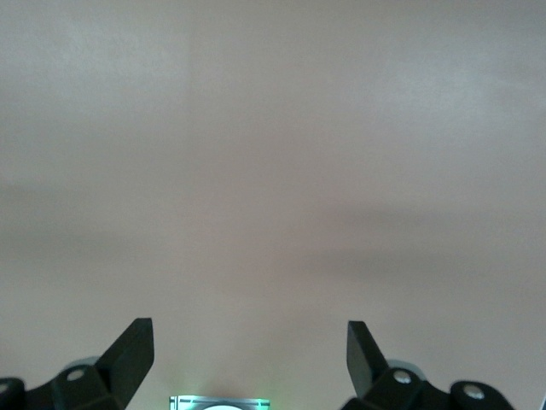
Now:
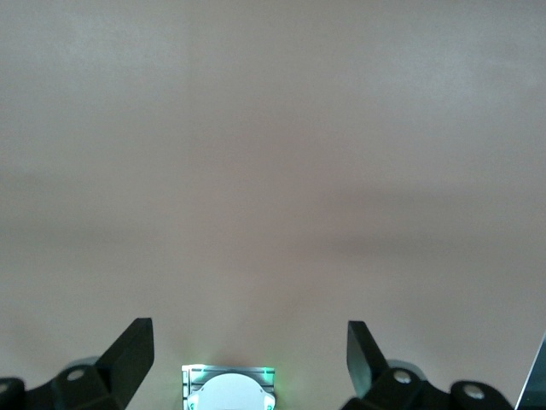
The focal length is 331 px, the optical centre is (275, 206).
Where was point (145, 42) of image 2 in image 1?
[143, 51]
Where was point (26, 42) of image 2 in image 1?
[17, 47]
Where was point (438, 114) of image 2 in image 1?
[447, 135]
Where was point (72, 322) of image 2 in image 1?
[52, 346]
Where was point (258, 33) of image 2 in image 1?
[262, 46]
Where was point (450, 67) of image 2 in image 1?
[460, 86]
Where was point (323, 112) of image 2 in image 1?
[328, 129]
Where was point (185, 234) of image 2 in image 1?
[178, 254]
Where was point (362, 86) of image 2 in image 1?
[369, 104]
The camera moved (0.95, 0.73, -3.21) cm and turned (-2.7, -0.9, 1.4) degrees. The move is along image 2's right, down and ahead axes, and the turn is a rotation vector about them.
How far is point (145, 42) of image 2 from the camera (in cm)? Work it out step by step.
In image 1: (143, 51)
Lens distortion: small
Without the rotation = (143, 51) rotated by (2.7, 0.9, -1.4) degrees = (142, 36)
Disparity in y = 36 − 42 = -6 px, too small to triangulate
Estimated depth ≈ 50.3 cm
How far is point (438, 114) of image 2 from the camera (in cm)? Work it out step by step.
In image 1: (447, 135)
Lens distortion: small
Without the rotation = (447, 135) rotated by (2.7, 0.9, -1.4) degrees = (454, 113)
Disparity in x = 454 − 438 = 16 px
Pixels from centre = 454 − 275 = 179 px
Depth = (focal length × move right − pixels from centre × move ahead) ÷ disparity = (331 × 0.95 − 179 × (-3.21)) ÷ 16 = (314.45 − (-574.59)) ÷ 16 = 889.04 ÷ 16 = 55.6 cm
